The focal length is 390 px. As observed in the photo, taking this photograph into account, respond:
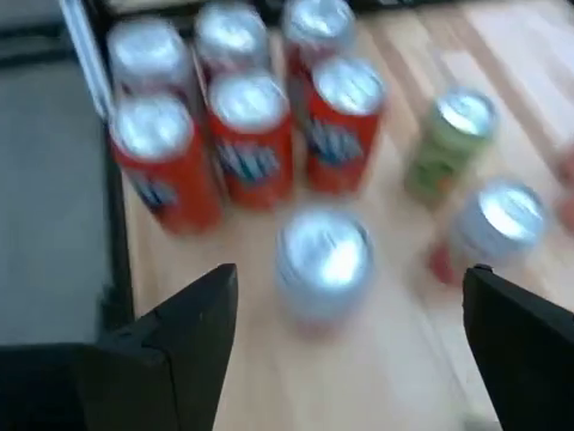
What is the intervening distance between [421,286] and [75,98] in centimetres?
166.2

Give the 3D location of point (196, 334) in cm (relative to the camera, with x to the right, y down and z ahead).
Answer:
(-1.6, 2.1, 6.9)

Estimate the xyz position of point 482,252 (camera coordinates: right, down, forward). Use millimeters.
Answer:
(159, 30, 299)

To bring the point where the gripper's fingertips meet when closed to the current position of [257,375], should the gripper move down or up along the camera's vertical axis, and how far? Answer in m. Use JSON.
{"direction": "down", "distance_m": 0.124}

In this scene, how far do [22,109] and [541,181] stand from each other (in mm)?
1813

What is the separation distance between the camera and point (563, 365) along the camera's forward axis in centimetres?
6.5

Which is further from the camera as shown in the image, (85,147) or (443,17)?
(85,147)

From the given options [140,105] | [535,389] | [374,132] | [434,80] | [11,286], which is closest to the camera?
[535,389]

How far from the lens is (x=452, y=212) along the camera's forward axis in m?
0.416

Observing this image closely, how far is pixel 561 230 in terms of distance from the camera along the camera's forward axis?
0.401 meters

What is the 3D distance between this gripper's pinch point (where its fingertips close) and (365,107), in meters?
0.226

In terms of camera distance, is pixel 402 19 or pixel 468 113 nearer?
pixel 468 113

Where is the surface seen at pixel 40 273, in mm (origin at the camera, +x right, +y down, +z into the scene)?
(-785, 186, 1287)

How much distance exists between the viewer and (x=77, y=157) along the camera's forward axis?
147.5cm

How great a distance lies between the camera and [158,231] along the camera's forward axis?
0.416 meters

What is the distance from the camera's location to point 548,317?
7.2 cm

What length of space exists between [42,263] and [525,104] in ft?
4.614

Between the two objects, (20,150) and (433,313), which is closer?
(433,313)

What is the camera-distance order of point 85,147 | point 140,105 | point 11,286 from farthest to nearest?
1. point 85,147
2. point 11,286
3. point 140,105

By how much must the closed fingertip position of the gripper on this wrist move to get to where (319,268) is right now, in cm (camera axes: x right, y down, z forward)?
(0.2, 1.6, 14.3)

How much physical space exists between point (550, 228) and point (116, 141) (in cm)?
43.6

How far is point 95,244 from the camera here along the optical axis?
1322mm

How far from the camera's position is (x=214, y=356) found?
8.1cm

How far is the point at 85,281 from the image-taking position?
1.269 meters

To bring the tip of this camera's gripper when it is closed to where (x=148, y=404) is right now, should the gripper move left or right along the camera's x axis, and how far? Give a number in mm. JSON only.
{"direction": "left", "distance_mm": 38}

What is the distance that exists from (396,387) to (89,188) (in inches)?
53.62

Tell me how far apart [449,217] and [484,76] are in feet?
0.766
